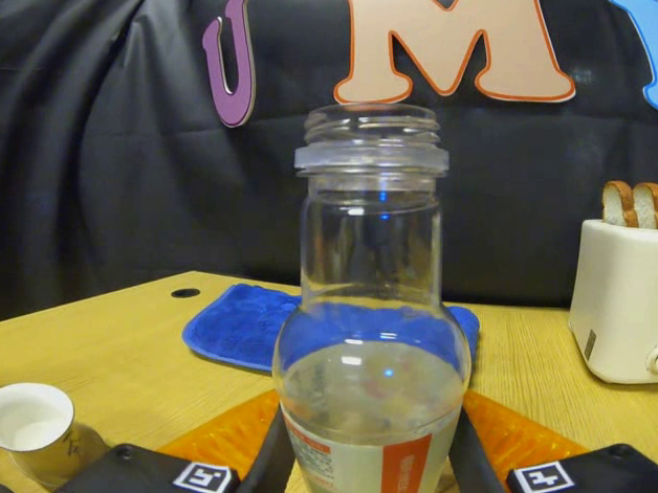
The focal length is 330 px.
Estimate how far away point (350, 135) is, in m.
0.083
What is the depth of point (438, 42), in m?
0.416
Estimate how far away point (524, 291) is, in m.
0.483
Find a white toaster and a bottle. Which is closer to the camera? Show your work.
White toaster: pixel (649, 270), depth ≈ 21.0 cm
Bottle: pixel (373, 349), depth ≈ 8.8 cm
Compare the depths: 8.8 < 21.0
Closer to the camera: bottle
